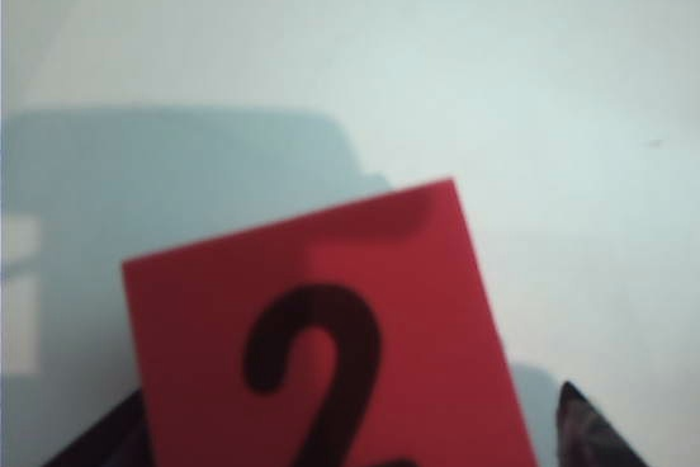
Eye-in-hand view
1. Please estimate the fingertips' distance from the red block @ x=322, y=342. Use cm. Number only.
1.9
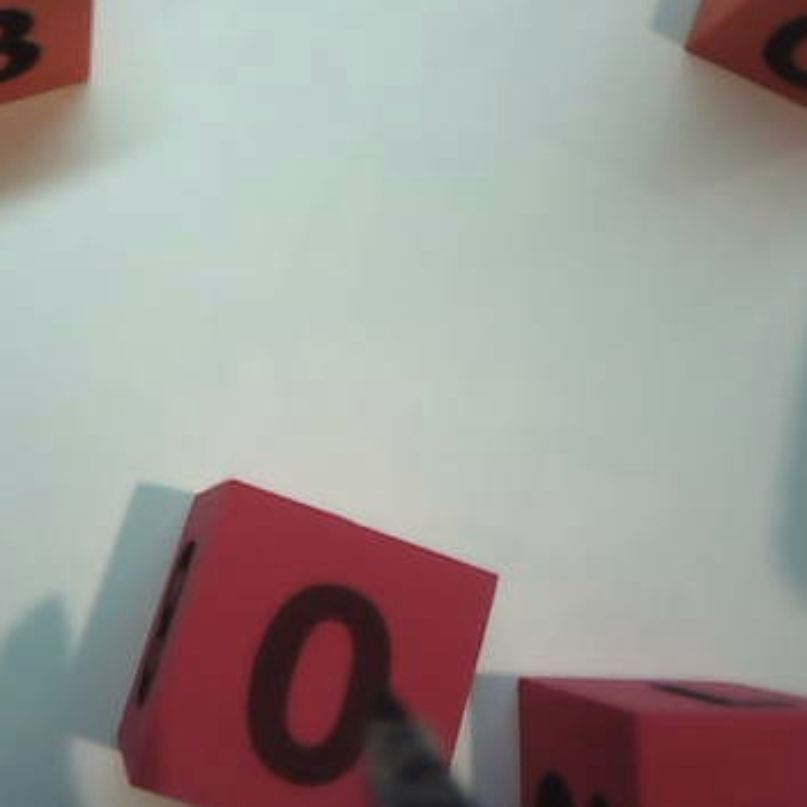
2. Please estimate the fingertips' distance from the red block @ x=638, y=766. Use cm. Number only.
12.0
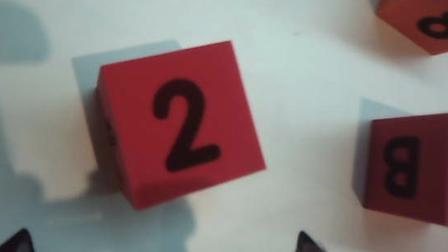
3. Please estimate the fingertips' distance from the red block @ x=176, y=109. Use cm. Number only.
4.9
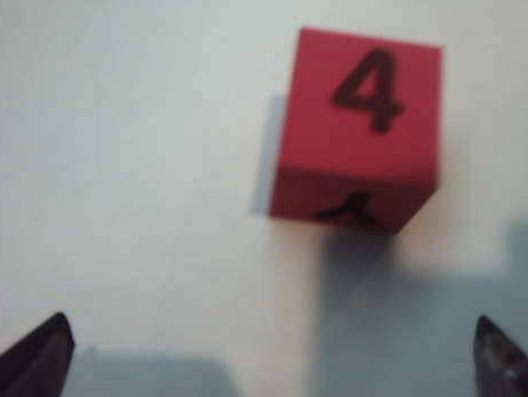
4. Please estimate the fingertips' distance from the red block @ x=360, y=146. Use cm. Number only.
7.3
